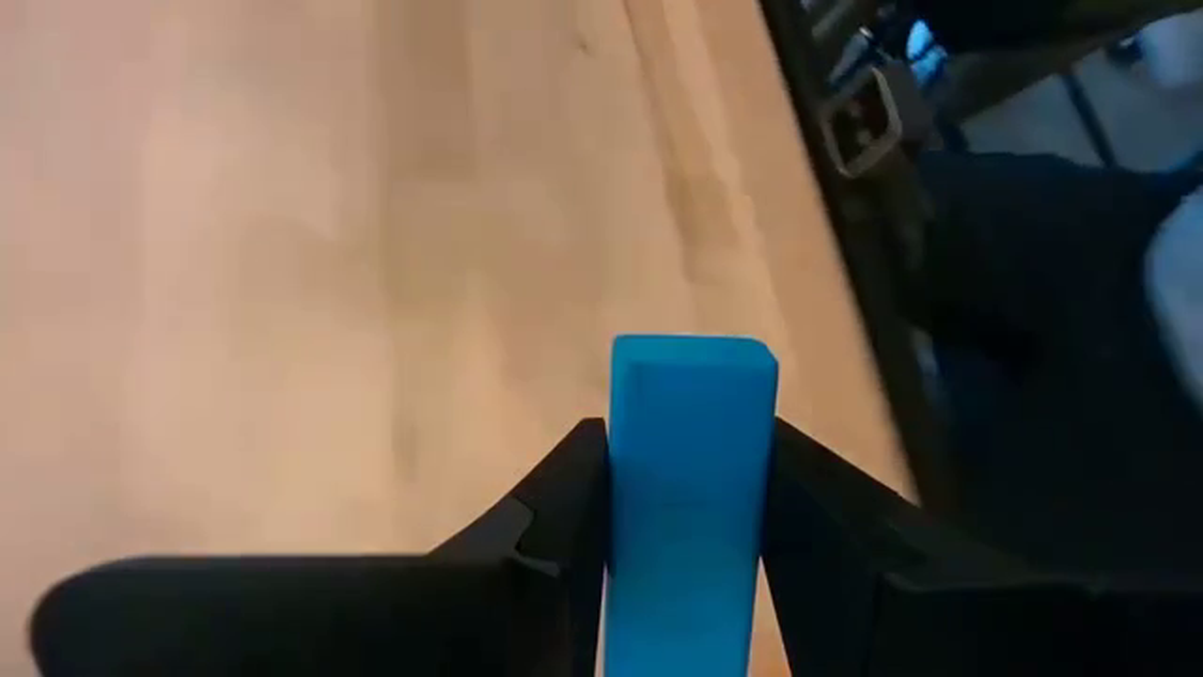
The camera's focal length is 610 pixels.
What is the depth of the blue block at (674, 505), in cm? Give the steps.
Actual size ~ 2.2 cm
Edge pixels: (612, 504), (762, 508)
Size in the image = sqrt((762 - 612)**2 + (508 - 504)**2) = 150 px
Depth = focal length * actual size / size in the image = 610 * 2.2 / 150 = 8.9 cm
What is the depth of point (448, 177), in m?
0.283
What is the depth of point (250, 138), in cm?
26.6
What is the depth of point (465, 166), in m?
0.287
